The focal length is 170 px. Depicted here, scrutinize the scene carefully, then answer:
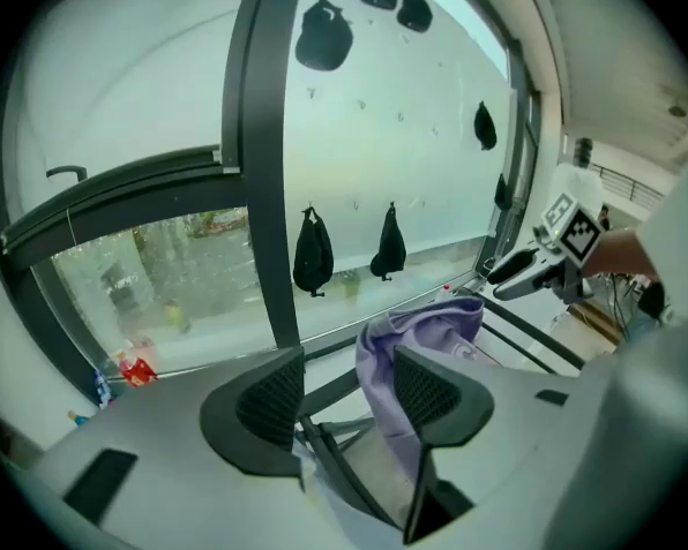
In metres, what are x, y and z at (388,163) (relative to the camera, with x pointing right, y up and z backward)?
(0.146, 0.369, -0.501)

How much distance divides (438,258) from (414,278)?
8.58 inches

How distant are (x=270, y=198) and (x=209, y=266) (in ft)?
0.888

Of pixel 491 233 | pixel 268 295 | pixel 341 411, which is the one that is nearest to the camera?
pixel 268 295

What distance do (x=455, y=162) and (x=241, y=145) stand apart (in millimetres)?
865

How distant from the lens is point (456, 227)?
89.5 cm

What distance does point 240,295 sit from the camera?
493 mm

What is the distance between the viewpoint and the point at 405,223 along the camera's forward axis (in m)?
0.672

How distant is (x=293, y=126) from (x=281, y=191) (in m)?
0.196

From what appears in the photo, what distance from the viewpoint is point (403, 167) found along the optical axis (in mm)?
535

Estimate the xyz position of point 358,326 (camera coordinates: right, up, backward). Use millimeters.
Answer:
(69, -252, -824)

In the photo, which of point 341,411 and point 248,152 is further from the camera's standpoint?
point 341,411

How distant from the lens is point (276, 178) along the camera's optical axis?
0.975ft

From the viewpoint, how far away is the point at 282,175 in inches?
11.80

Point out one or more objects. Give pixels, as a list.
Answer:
- rack bar (336,462)
- shirt (418,325)

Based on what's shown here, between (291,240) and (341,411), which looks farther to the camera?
(341,411)

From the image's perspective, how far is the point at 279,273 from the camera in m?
0.401

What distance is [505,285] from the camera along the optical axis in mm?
220
